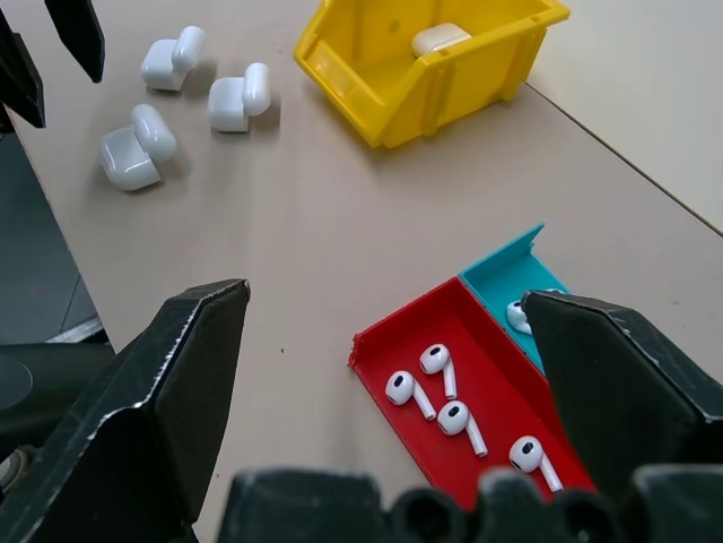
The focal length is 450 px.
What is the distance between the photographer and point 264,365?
0.252 metres

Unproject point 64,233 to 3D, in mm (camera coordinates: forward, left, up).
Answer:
(297, 196, 25)

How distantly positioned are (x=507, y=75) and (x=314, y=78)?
0.155 meters

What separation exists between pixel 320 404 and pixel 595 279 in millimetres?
195

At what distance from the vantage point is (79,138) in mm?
344

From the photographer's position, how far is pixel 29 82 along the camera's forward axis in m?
0.240

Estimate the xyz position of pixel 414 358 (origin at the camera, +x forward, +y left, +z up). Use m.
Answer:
(0.256, -0.033, -0.050)

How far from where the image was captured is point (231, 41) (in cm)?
41.6

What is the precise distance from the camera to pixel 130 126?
32.5 centimetres

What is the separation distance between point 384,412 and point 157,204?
0.211 m

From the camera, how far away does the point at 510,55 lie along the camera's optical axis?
340mm

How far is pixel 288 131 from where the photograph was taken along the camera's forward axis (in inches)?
14.00

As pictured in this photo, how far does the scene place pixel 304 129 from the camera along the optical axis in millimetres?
358

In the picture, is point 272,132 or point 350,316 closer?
point 350,316

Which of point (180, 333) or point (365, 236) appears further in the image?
point (365, 236)

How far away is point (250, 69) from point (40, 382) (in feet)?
1.029

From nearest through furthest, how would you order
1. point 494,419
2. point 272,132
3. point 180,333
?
point 180,333
point 494,419
point 272,132

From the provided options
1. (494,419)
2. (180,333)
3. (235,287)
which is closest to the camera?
(180,333)

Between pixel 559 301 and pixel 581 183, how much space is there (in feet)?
0.953

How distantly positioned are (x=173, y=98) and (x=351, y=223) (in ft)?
0.648

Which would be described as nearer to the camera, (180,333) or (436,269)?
(180,333)

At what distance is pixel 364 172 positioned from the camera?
334 mm

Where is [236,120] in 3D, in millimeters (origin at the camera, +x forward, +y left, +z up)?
(336, 90, 113)
